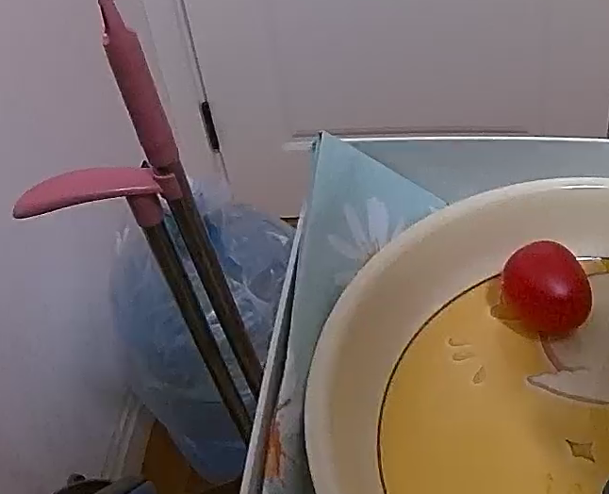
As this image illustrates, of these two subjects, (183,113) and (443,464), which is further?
(183,113)

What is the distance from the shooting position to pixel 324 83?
1.256 metres

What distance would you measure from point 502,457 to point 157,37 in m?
1.149

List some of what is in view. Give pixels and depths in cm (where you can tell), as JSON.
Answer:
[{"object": "pink-handled broom", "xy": [148, 123], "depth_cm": 41.0}, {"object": "blue water bottle", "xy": [165, 348]}, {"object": "cream plate", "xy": [351, 330], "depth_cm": 22.5}, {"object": "small red fruit", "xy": [546, 289], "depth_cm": 23.1}]

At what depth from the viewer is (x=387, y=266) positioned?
0.242m

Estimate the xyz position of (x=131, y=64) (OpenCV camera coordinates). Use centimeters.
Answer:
(-9.8, -10.4, 38.1)

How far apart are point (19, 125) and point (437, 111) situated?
742 mm

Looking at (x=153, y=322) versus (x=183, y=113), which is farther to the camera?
(x=183, y=113)

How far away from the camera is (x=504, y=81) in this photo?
119.0 cm

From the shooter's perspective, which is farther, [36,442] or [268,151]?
[268,151]

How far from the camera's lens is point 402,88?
123.9 centimetres

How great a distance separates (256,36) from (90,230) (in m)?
0.458

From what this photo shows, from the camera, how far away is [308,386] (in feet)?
0.673

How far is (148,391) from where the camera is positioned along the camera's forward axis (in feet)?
3.044

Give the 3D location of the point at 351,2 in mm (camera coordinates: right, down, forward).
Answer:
(71, -414, 1137)

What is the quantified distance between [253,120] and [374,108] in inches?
9.18

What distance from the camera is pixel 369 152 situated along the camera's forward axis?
0.289 metres

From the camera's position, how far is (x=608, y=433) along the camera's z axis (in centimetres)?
20.8
